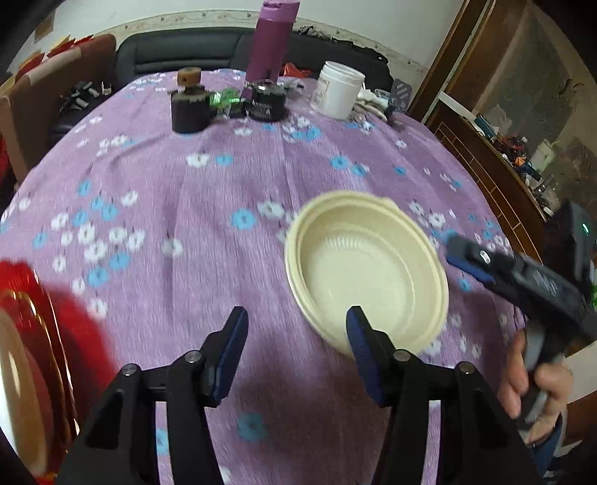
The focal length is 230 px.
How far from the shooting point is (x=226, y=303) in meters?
0.165

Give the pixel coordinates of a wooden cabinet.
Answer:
(485, 157)

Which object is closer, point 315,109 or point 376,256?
point 376,256

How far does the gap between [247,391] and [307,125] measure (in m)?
0.346

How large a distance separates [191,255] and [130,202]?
0.323ft

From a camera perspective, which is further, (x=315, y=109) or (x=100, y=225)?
(x=315, y=109)

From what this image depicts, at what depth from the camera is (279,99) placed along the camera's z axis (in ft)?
0.982

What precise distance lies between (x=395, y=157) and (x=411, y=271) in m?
0.260

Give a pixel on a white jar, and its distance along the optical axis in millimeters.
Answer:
[339,93], 347 millimeters

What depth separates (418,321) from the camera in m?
0.171

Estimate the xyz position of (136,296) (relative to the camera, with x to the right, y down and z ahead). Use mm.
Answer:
(-126, 35, 145)

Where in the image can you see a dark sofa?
(186, 56)

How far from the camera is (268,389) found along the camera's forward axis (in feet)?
0.454

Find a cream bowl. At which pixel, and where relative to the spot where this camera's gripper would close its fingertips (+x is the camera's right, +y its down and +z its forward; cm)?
(368, 269), offset (6.6, -1.8, 7.4)

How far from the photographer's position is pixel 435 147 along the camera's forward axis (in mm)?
453

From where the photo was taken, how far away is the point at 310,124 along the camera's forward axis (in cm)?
31.5

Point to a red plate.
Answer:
(55, 367)

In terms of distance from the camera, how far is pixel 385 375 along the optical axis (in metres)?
0.069

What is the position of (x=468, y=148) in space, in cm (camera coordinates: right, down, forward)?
(86.3, -51.9, 83.4)

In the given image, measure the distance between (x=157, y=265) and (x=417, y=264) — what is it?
0.233 m

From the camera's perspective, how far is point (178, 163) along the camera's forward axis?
0.227m

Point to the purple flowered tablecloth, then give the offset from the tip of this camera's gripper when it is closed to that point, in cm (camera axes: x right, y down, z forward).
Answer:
(223,223), offset (-6.7, -6.0, 7.2)

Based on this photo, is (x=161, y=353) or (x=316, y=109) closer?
(x=161, y=353)
